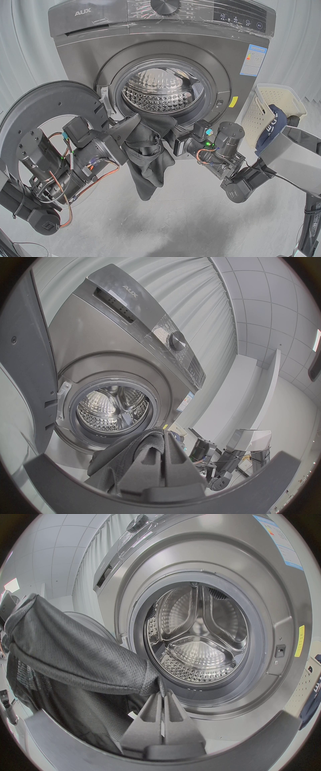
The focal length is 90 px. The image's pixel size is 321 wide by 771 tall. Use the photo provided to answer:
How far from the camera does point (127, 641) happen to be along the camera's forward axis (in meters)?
0.280

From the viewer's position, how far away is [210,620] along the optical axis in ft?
1.201

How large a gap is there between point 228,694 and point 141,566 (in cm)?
35.0

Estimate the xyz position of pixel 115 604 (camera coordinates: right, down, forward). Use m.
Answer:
(-0.139, -0.116, 0.235)

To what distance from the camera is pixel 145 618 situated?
10.25 inches

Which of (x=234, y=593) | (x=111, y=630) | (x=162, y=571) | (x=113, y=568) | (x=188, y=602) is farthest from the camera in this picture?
(x=188, y=602)

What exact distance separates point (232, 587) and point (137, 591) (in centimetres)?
19.2

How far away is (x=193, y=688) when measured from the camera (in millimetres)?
264

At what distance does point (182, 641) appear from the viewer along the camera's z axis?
1.625ft

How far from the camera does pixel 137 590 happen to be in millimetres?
186

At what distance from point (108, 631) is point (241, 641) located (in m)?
0.571

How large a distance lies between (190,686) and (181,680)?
0.039 meters

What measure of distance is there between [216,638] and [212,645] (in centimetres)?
4.5

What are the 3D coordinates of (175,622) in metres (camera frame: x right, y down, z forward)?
(0.082, -0.115, 0.487)

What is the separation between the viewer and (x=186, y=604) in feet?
1.361

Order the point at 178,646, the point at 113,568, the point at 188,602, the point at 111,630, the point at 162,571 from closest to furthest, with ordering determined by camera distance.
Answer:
1. the point at 162,571
2. the point at 113,568
3. the point at 111,630
4. the point at 188,602
5. the point at 178,646

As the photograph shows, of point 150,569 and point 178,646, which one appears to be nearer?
point 150,569

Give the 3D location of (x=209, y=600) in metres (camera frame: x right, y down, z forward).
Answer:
(0.220, -0.194, 0.344)

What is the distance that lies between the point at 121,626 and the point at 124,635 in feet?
0.114

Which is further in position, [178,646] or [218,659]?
[178,646]

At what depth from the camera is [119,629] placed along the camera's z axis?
0.924 feet

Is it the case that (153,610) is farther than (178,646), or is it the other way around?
(178,646)

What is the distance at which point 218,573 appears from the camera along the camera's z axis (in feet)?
0.305
